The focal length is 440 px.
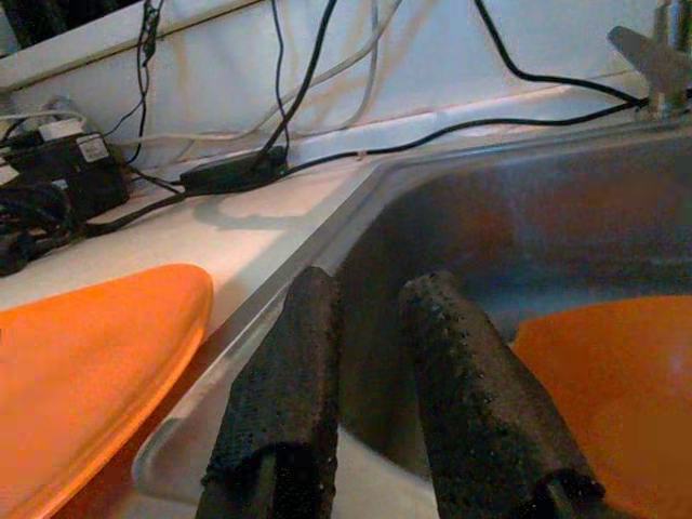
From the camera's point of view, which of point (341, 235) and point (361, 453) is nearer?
point (361, 453)

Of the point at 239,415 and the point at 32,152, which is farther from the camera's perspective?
the point at 32,152

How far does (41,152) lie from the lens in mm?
563

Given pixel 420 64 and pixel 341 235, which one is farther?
pixel 420 64

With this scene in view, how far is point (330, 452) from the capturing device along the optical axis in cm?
6.4

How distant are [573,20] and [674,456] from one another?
1.241 feet

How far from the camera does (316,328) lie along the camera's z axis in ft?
0.247

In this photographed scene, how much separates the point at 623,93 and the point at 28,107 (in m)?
0.831

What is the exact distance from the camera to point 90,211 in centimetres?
59.2

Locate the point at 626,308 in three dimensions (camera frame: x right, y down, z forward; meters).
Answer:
(0.215, 0.040, 0.329)

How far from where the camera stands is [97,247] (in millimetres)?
451

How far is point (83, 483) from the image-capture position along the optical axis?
5.21 inches

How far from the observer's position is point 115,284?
270mm

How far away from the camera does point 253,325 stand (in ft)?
0.699

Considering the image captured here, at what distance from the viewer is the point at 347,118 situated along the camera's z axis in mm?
527

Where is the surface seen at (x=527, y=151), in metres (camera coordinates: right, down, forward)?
(0.166, -0.096, 0.395)

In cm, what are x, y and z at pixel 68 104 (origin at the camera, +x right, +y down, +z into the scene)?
(-42.7, -23.4, 66.1)

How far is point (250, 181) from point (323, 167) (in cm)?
9.2

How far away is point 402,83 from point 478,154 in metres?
0.136

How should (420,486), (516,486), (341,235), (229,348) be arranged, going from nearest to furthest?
(516,486) < (420,486) < (229,348) < (341,235)

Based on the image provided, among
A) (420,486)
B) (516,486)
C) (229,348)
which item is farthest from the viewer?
(229,348)

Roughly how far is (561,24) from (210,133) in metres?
0.435

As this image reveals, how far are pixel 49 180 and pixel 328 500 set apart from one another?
2.150 ft
